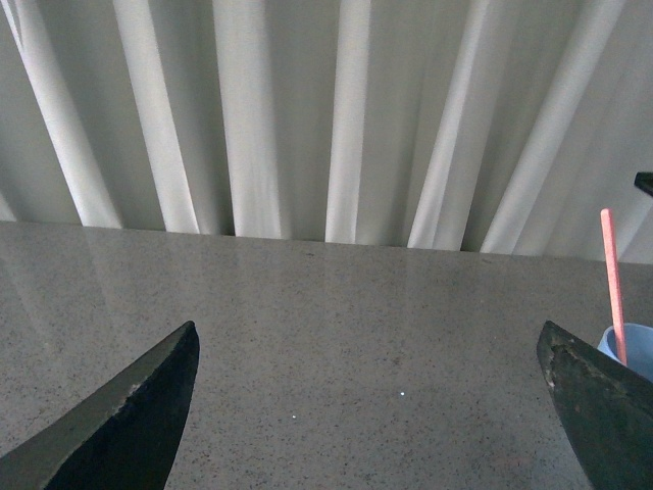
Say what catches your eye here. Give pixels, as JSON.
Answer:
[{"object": "stick", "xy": [612, 277]}]

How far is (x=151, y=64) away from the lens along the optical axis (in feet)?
1.718

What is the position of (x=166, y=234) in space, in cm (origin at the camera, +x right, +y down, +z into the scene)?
(-27.4, -2.8, 69.9)

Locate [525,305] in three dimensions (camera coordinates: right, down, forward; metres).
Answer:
(0.270, 0.074, 0.547)

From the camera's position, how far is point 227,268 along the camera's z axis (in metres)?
0.608

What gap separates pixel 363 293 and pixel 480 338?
159 mm

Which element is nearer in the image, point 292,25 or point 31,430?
point 31,430

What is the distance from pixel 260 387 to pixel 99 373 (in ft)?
0.577

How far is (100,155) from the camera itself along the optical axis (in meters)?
0.636

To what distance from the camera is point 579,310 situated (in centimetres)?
53.8

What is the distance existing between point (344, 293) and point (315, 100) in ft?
0.907

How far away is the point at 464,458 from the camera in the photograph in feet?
1.172

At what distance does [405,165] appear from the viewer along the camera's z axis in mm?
615

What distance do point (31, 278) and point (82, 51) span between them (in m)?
0.328

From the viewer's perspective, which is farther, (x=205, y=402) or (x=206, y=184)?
(x=206, y=184)

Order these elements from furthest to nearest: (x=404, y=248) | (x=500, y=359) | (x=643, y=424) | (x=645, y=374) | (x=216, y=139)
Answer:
1. (x=404, y=248)
2. (x=216, y=139)
3. (x=500, y=359)
4. (x=645, y=374)
5. (x=643, y=424)

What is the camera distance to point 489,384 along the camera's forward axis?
0.429 metres

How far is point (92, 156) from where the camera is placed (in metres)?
0.628
